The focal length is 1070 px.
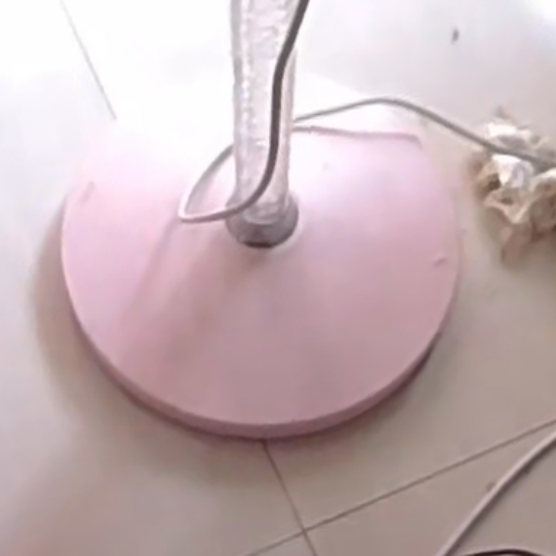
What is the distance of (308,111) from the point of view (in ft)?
3.197

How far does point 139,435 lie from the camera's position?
2.848ft

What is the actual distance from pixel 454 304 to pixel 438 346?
1.58 inches

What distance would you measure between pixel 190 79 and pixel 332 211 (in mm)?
203

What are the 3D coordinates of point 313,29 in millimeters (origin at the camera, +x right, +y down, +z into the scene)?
(34, -237, 1049)

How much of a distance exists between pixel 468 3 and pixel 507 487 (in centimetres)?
48.8

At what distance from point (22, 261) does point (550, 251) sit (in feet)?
1.536

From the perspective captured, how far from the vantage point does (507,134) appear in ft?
3.285

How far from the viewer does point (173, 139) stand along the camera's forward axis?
952 millimetres

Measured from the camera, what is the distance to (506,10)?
42.23 inches

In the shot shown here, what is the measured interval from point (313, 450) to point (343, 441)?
26 mm

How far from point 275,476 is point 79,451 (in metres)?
0.163

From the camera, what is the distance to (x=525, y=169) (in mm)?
973

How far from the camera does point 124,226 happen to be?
0.900 metres

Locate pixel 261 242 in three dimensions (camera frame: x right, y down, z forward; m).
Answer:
(-0.014, -0.028, 0.882)

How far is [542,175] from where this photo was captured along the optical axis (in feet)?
3.164

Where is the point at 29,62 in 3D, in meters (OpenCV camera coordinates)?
(-0.238, -0.205, 1.045)

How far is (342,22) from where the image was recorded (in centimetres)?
105.4
